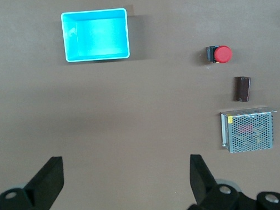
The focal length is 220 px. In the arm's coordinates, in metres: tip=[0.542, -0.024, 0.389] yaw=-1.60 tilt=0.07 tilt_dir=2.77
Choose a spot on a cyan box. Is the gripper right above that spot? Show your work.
Cyan box: pixel (96, 34)
Spot straight below the gripper: (140, 79)
Offset right in the image ~ -0.110 m
Offset up in the image ~ 0.117 m
Image right, in the arm's axes = (cos(yaw), sin(yaw)) = (cos(-1.60), sin(-1.60)) = (-0.029, -1.000)
Image up, in the arm's axes = (-sin(yaw), cos(yaw)) = (1.000, -0.029)
Move = offset right * image right + offset up * image up = -0.110 * (-0.029, -1.000) + 0.117 * (1.000, -0.029) = (0.120, 0.107) m
Goal = tip + move = (0.542, -0.024) + (0.120, 0.107) = (0.662, 0.083) m
Distance to move = sqrt(0.120**2 + 0.107**2) = 0.161 m
Lined up (within 0.02 m)? 0.161 >= 0.02, so no
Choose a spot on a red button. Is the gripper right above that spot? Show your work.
Red button: pixel (220, 54)
Spot straight below the gripper: (140, 79)
Offset right in the image ~ 0.179 m
Offset up in the image ~ 0.064 m
Image right, in the arm's axes = (cos(yaw), sin(yaw)) = (cos(-1.60), sin(-1.60)) = (-0.029, -1.000)
Image up, in the arm's axes = (-sin(yaw), cos(yaw)) = (1.000, -0.029)
Move = offset right * image right + offset up * image up = 0.179 * (-0.029, -1.000) + 0.064 * (1.000, -0.029) = (0.059, -0.181) m
Goal = tip + move = (0.542, -0.024) + (0.059, -0.181) = (0.601, -0.205) m
Distance to move = sqrt(0.059**2 + (-0.181)**2) = 0.190 m
Lined up (within 0.02 m)? 0.190 >= 0.02, so no
